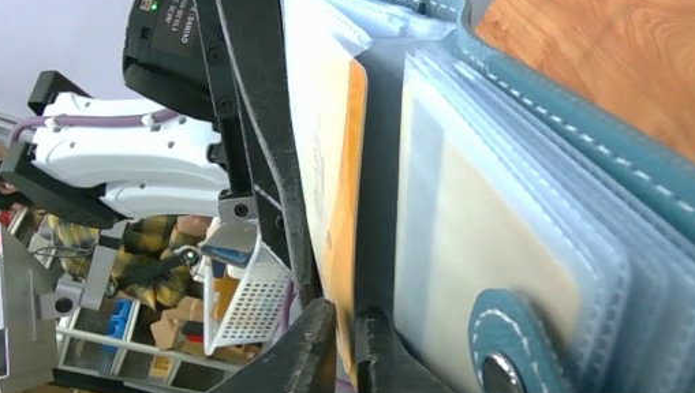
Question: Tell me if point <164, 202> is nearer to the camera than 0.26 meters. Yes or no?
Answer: no

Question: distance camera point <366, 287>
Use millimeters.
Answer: around 137 millimeters

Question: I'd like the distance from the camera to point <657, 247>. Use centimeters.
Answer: around 6.9 centimeters

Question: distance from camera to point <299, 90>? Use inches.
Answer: around 6.2 inches

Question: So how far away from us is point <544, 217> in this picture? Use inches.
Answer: around 3.2 inches

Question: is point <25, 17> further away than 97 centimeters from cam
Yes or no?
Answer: no

